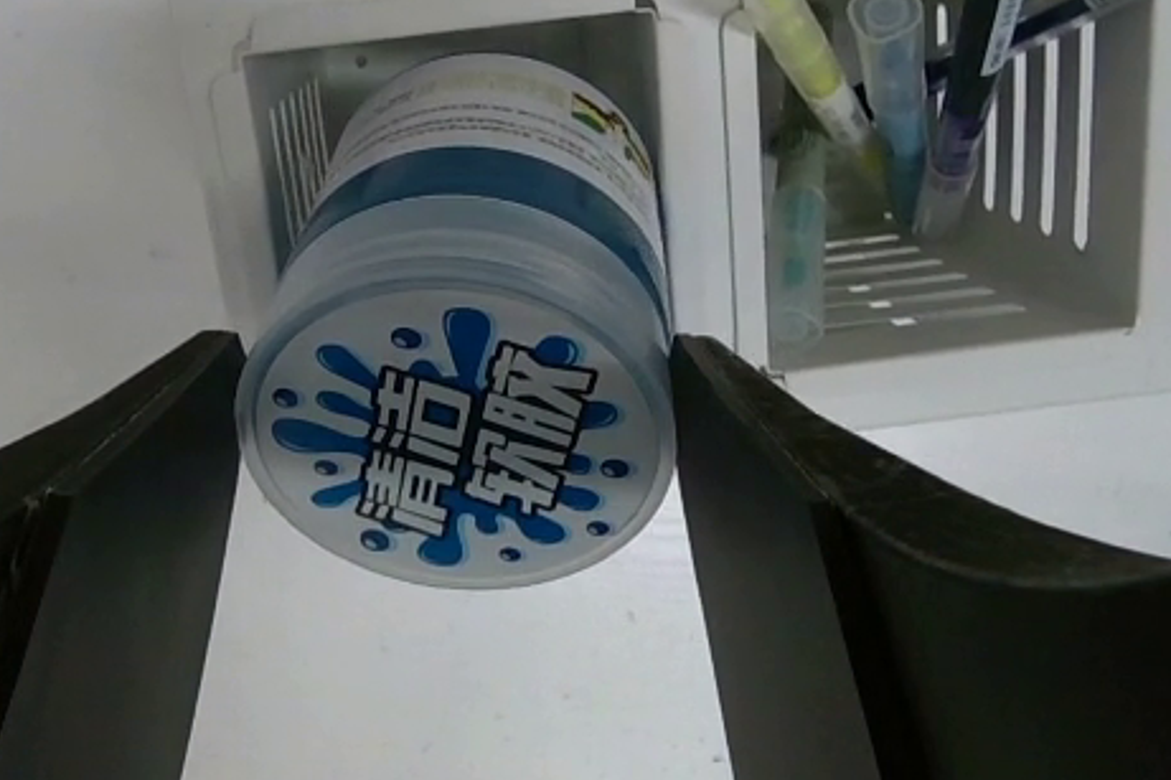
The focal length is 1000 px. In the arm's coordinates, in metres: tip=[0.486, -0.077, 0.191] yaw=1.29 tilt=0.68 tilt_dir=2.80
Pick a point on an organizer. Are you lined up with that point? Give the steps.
Organizer: at (1052, 306)
Going straight down, the gripper lands at: (458, 353)
Offset right in the image: about 0.128 m
Offset up in the image: about -0.010 m (measured parallel to the ground, though from here the point appears above the landing spot)
Image right, in the arm's axes = (cos(yaw), sin(yaw)) = (cos(1.29), sin(1.29)) = (0.277, 0.961)
Image up, in the arm's axes = (-sin(yaw), cos(yaw)) = (-0.961, 0.277)
Move = offset right * image right + offset up * image up = 0.128 * (0.277, 0.961) + (-0.010) * (-0.961, 0.277) = (0.045, 0.120) m
New position = tip + move = (0.486, -0.077) + (0.045, 0.120) = (0.531, 0.043) m
Length of the move = sqrt(0.045^2 + 0.120^2) = 0.128 m
Lined up (within 0.02 m)? 0.128 >= 0.02, so no
